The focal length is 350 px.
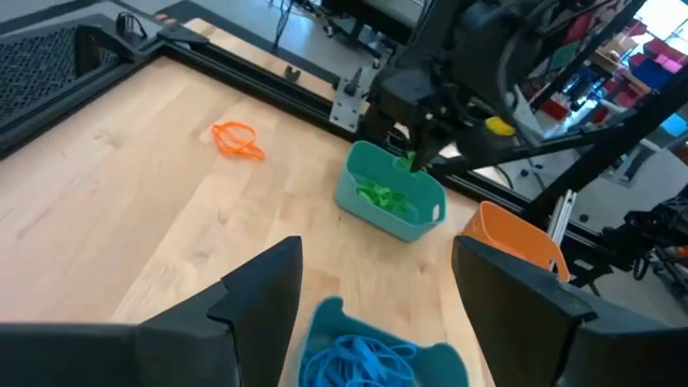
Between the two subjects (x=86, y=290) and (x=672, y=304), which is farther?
(x=672, y=304)

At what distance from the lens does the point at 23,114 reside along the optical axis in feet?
1.123

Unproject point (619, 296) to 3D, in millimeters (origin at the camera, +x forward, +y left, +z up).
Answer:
(2448, -1939, -706)

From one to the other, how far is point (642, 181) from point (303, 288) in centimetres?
357.9

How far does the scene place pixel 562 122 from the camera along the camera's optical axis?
185.21 inches

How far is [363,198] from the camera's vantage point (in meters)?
0.457

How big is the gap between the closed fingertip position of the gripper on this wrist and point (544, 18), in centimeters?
27.4

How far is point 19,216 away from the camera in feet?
0.968

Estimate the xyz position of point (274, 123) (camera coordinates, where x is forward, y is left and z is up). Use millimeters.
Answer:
(553, 115, 117)

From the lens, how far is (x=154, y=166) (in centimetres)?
39.3

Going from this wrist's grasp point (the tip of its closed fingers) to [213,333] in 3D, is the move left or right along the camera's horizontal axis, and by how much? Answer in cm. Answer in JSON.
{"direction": "left", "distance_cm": 3.0}

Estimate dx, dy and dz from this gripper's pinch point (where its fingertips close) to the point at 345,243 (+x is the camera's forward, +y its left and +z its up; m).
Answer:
(0.334, 0.012, -0.040)

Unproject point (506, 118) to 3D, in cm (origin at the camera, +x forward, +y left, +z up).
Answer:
(31.7, -14.6, 7.1)

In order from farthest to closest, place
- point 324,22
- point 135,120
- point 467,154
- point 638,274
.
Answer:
point 324,22, point 638,274, point 135,120, point 467,154

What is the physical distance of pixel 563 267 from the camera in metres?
0.531

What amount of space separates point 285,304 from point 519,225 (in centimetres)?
57.1

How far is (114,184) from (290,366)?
25.5 cm

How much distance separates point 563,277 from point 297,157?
1.429ft

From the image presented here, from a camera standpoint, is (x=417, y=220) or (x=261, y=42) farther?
(x=261, y=42)

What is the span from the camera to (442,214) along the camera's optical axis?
481 millimetres

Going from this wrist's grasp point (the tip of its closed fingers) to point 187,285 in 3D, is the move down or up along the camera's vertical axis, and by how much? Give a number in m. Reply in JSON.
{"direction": "down", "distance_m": 0.062}

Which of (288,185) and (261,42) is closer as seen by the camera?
(288,185)

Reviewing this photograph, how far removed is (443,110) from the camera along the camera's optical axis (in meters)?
0.369

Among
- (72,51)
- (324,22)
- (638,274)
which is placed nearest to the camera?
(72,51)

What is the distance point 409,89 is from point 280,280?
323 millimetres

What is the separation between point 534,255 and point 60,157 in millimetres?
661

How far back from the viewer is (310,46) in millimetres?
3381
